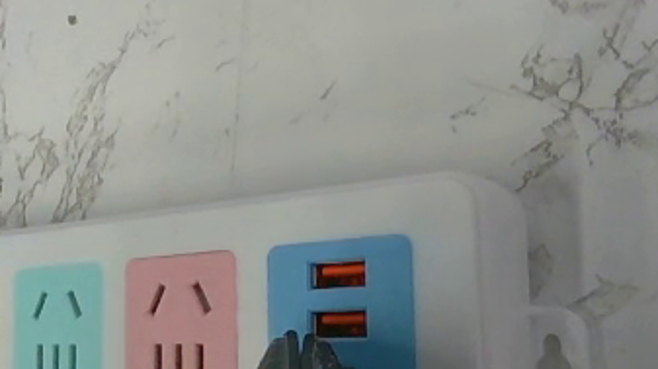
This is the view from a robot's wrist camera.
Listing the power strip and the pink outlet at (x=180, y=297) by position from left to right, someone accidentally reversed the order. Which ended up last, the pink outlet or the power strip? The power strip
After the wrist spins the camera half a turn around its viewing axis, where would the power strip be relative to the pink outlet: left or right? Right
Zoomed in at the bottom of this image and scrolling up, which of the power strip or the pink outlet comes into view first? The power strip
